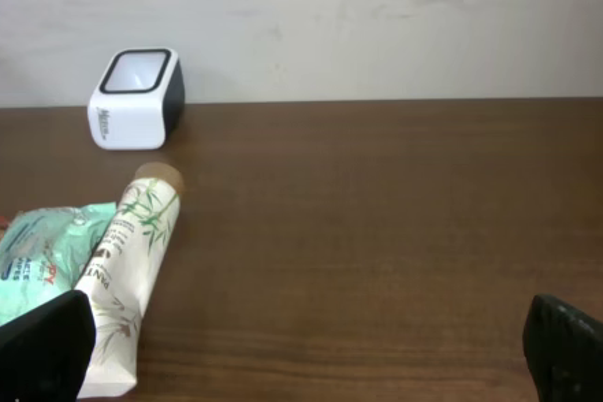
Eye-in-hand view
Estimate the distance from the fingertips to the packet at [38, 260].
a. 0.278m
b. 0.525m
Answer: a
